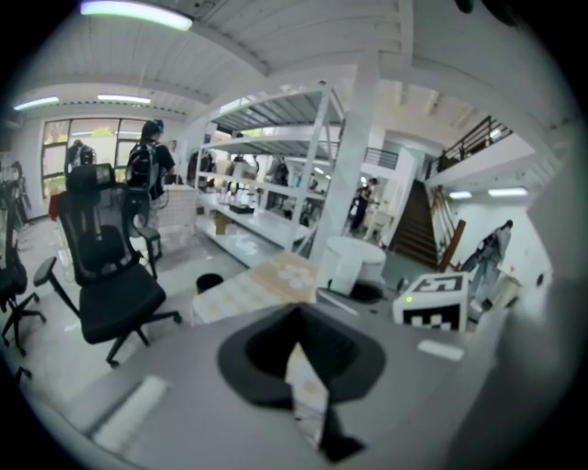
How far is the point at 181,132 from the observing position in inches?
109.54

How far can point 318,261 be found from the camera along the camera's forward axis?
1469mm

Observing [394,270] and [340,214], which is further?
[394,270]

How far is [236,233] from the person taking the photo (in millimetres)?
2027

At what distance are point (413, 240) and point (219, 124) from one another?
452.9 centimetres

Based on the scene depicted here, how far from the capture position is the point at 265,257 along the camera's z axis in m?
1.647

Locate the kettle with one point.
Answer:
(355, 262)

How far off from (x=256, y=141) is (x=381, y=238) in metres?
3.097

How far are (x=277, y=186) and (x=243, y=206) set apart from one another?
0.645 meters

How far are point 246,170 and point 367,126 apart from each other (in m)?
1.514

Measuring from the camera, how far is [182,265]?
4.258ft

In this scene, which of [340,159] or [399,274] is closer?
[340,159]

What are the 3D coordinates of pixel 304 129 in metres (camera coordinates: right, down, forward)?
(0.392, -4.215, 4.731)

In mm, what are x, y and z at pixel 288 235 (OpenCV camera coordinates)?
(-46, 2, 1090)

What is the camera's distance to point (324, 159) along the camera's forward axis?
1357 mm

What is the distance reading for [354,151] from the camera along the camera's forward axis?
110.3cm

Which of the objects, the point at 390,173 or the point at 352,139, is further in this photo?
the point at 390,173

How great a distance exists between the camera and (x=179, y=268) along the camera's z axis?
124.4cm
